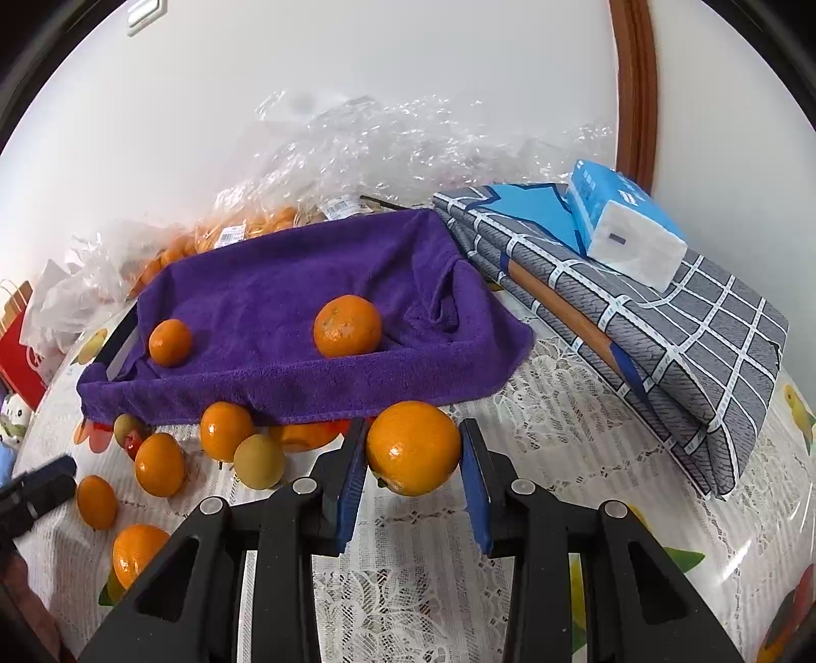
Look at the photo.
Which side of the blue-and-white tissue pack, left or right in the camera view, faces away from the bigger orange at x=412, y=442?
Right
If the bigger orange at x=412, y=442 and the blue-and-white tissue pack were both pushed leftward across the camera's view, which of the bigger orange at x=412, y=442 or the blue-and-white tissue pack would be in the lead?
The bigger orange
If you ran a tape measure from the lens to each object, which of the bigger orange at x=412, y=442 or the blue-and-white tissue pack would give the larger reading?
The blue-and-white tissue pack
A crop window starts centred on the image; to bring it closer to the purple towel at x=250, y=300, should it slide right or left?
Left
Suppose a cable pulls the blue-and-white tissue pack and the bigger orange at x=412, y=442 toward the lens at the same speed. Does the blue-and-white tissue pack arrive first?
No
